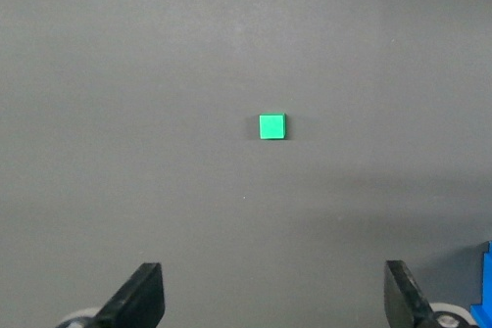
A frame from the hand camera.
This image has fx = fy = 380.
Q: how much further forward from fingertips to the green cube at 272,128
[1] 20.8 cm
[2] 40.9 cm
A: [2]
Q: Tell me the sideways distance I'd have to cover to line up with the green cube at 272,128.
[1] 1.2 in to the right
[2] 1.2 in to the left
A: [2]
